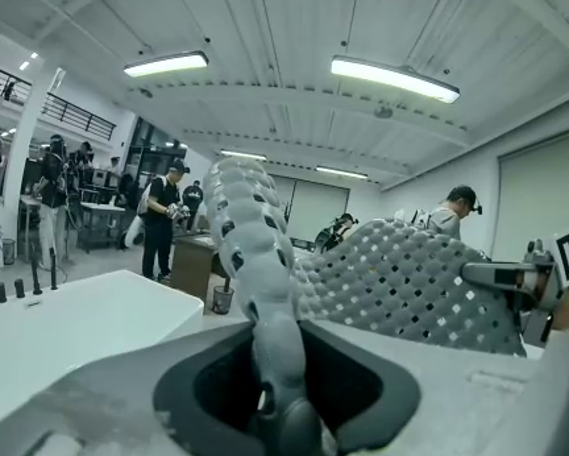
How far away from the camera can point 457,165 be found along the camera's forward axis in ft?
8.091

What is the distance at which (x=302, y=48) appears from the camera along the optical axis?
1512 mm

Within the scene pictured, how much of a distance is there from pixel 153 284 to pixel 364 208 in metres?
4.454

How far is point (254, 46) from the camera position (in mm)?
1564

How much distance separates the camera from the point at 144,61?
145.1 centimetres

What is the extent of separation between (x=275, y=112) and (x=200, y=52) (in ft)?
5.447

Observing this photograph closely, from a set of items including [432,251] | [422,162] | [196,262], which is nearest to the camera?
[432,251]

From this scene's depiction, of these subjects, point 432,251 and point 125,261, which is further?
point 125,261

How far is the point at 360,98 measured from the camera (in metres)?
2.117

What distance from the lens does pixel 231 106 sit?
9.456 ft

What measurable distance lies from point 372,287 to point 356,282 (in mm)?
28

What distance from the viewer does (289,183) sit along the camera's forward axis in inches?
188.61

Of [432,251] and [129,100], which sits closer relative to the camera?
[432,251]

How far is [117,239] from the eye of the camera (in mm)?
2976

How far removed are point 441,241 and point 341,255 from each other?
176mm

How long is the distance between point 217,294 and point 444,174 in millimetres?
3843

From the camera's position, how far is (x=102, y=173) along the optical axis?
157.81 inches

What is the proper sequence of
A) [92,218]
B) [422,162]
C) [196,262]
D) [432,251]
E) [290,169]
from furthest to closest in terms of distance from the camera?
[290,169], [422,162], [92,218], [196,262], [432,251]

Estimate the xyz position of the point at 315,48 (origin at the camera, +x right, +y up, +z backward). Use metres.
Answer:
(0.315, 1.727, -1.487)

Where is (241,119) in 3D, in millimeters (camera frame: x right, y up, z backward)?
(-785, 2016, -3321)

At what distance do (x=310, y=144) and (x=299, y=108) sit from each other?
1317 mm

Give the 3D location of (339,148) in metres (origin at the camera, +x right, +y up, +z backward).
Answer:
(1.141, 1.643, -3.852)

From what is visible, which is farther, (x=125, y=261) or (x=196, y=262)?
(x=125, y=261)
